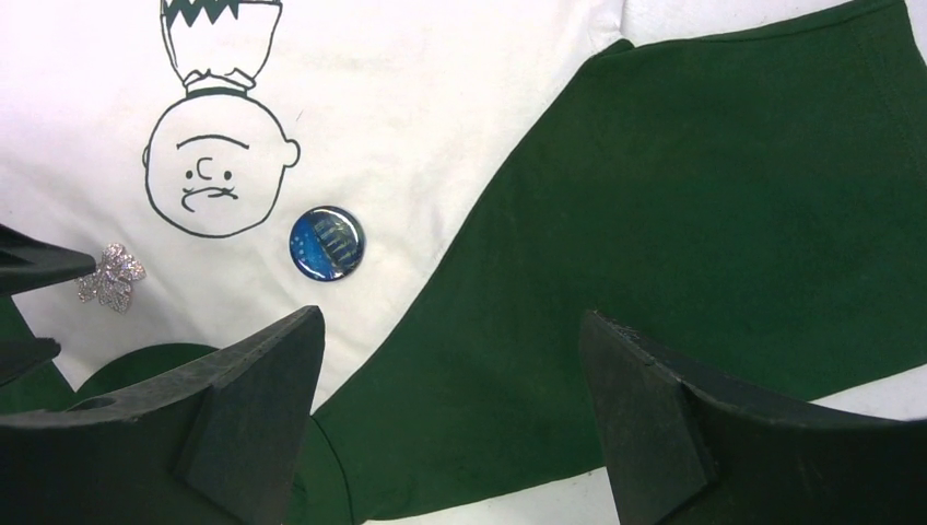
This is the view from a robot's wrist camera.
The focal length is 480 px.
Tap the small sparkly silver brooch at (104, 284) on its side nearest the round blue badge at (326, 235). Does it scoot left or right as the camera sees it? left
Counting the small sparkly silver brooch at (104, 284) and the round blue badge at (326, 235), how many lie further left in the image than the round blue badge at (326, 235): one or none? one
